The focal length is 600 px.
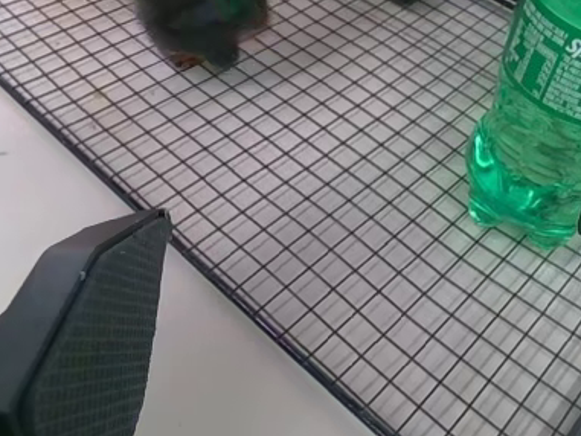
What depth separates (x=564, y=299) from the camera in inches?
9.53

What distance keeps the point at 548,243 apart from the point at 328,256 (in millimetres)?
91

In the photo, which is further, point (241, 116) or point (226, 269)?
point (241, 116)

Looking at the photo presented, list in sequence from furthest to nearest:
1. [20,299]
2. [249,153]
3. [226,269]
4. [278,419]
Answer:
1. [249,153]
2. [226,269]
3. [278,419]
4. [20,299]

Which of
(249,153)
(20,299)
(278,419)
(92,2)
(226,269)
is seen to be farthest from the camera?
(92,2)

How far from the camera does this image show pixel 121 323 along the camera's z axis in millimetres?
80

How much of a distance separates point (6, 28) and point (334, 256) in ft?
0.711

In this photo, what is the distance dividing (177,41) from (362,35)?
0.118 meters

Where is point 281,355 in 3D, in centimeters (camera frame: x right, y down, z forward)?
(-0.3, 4.9, 21.7)

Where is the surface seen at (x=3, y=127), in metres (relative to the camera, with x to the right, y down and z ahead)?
(-0.128, -0.041, 0.275)

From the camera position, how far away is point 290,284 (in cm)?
23.6

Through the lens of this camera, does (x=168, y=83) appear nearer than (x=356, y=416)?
No

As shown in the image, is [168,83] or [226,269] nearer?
[226,269]

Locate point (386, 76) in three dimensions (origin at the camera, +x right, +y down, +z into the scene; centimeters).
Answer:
(5.3, -7.7, 32.4)

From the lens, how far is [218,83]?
12.12 inches

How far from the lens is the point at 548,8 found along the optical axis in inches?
7.14

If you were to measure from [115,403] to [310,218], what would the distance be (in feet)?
0.604

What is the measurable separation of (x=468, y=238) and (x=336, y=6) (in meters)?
0.180

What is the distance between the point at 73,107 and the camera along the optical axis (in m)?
0.287

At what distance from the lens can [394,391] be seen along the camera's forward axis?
0.213m

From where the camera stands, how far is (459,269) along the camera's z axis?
248 mm

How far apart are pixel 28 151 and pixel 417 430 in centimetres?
19.7

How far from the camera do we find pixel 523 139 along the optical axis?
0.691 feet
